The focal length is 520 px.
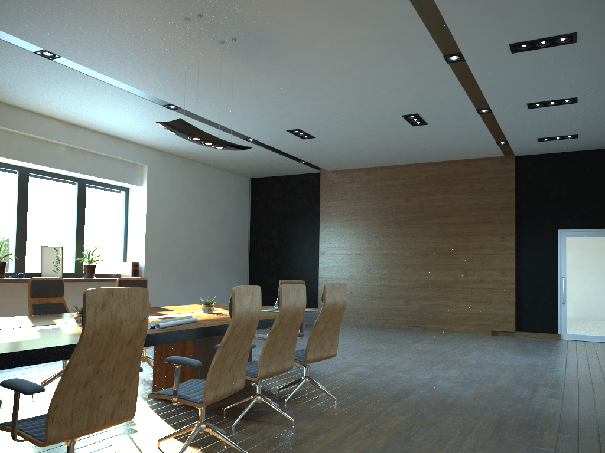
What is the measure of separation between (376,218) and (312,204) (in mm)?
1756

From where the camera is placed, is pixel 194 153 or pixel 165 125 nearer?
pixel 165 125

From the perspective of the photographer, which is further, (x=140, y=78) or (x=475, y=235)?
(x=475, y=235)

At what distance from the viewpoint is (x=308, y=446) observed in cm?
365

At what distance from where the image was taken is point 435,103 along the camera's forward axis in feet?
24.9

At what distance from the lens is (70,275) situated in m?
9.54

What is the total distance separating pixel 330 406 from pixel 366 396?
0.56 m

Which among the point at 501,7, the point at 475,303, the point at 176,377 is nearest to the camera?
the point at 176,377

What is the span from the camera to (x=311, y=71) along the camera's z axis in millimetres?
6468

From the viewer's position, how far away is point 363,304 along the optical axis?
477 inches

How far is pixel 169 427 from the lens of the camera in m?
4.03

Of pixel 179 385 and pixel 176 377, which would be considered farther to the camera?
pixel 179 385

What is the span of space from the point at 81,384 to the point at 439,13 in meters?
4.50

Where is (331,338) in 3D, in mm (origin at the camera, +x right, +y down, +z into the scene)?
(277, 853, 5054)

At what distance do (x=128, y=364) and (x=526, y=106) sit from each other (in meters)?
7.01

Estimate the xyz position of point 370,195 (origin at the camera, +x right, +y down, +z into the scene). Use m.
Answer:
(1.59, -1.28, 12.16)

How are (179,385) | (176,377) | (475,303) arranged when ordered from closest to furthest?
(176,377), (179,385), (475,303)

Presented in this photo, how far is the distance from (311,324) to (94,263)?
512 centimetres

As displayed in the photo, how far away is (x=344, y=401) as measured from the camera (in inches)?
195

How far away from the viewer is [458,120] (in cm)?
842

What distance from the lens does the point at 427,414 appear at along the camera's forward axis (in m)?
4.53

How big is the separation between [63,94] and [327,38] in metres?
4.16

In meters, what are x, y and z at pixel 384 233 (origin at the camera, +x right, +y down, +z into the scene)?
(1.88, -0.38, 11.96)
